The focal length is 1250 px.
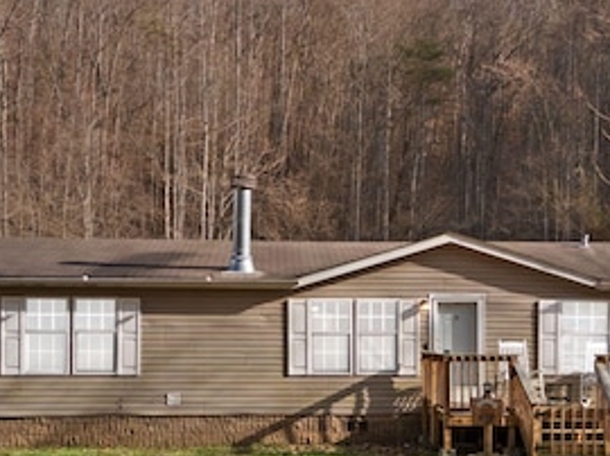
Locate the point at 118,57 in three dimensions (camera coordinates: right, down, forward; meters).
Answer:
(-6.17, -5.63, 42.38)

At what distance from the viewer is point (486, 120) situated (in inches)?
1928

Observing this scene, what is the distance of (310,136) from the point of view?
153ft

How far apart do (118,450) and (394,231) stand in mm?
29197

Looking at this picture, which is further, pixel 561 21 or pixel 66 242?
pixel 561 21

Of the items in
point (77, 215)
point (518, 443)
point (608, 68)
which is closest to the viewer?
point (518, 443)

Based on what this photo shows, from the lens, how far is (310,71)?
157 ft

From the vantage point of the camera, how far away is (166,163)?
4026 centimetres

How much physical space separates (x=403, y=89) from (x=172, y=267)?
1216 inches

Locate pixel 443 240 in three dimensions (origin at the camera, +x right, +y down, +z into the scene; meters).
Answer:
(1.99, 0.18, 17.90)

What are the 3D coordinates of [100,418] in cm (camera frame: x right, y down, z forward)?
(-290, 271, 1778)

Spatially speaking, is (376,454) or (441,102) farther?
(441,102)

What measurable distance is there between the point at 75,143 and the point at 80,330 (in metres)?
21.9

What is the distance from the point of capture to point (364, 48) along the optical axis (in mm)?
48113

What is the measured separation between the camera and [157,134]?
41.7 metres

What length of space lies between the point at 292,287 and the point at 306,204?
25693mm

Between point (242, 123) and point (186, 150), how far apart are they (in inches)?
84.0

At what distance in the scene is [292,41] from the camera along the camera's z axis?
47.9m

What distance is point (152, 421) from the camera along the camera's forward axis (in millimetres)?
17810

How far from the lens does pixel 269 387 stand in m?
17.8

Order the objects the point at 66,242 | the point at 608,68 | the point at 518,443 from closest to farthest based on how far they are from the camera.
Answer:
the point at 518,443, the point at 66,242, the point at 608,68

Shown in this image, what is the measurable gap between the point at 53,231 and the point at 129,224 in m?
3.36

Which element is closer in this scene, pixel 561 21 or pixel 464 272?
pixel 464 272
